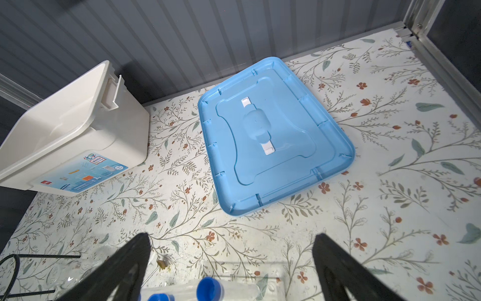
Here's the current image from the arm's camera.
### Suppose the image is rotated 180 degrees. Which of the blue cap at (209, 287) or the blue lid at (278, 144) would end up nearer the top edge?
The blue cap

### Leaving out the nearer of the blue cap at (209, 287) and the blue lid to the camera, is the blue cap at (209, 287) the one left?
No

